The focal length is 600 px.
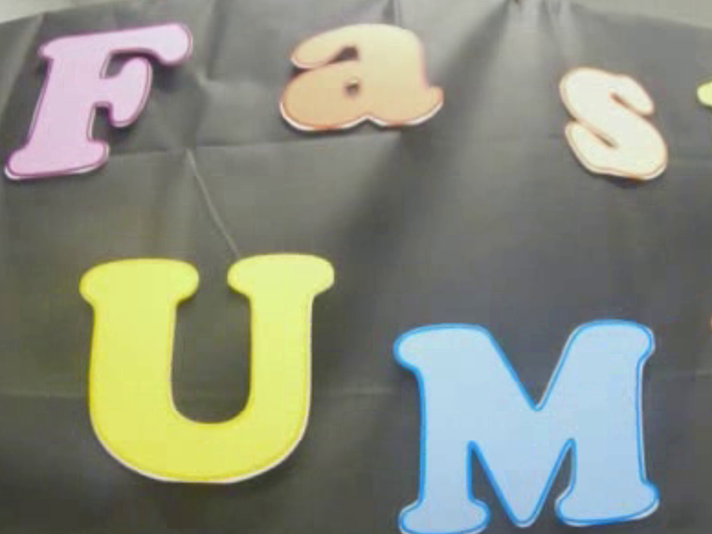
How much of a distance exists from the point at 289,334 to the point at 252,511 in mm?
226

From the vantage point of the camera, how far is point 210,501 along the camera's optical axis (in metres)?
0.584

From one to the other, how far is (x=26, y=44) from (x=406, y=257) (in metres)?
0.668

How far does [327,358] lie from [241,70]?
1.368 feet

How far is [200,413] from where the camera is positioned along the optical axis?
24.30 inches

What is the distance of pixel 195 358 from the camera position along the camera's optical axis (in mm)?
626

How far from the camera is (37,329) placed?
0.626 metres

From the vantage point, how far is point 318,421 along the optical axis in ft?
1.976

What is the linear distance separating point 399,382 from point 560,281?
22.6cm

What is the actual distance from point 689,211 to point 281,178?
50.0 centimetres

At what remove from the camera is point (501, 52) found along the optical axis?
2.293 ft

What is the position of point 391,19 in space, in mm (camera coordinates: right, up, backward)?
(45, 378, -721)

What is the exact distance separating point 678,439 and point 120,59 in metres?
0.895

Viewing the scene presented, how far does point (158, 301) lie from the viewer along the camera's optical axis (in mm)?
619

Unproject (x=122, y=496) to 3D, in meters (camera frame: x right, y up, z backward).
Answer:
(-0.273, -0.291, -0.588)

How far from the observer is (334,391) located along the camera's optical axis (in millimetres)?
609

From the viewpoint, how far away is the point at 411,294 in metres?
0.634

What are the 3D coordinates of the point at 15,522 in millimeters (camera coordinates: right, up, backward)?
(-431, -343, -576)
